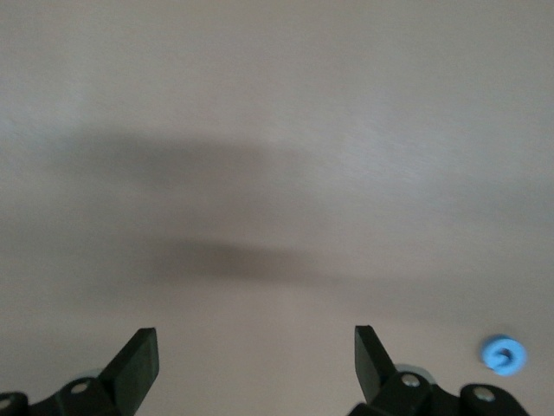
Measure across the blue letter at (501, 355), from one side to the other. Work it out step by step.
Actual span ≈ 3.1 cm
Edges: (491, 369), (513, 340)
Span in the image = √((513 − 491)² + (369 − 340)²) = 36 px
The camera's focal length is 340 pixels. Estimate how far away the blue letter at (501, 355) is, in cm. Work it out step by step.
Distance = focal length × actual span / span in the image = 340 × 3.1 / 36 = 29.3 cm
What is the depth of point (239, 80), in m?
0.248
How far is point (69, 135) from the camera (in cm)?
25.2
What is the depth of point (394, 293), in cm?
27.2
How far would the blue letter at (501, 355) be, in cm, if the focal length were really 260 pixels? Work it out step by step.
Distance = focal length × actual span / span in the image = 260 × 3.1 / 36 = 22.4 cm
